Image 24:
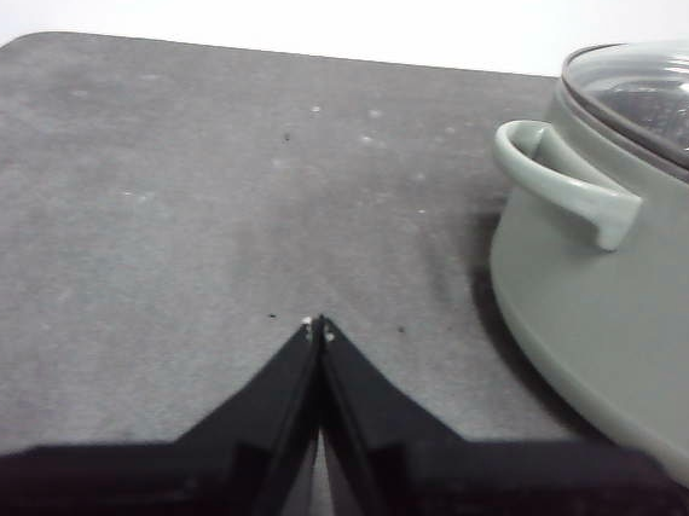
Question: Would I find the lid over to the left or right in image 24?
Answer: right

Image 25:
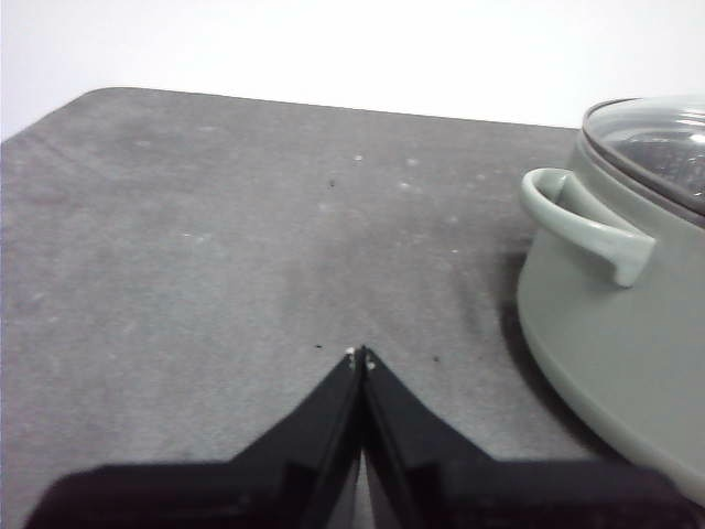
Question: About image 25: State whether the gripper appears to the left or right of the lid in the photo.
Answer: left

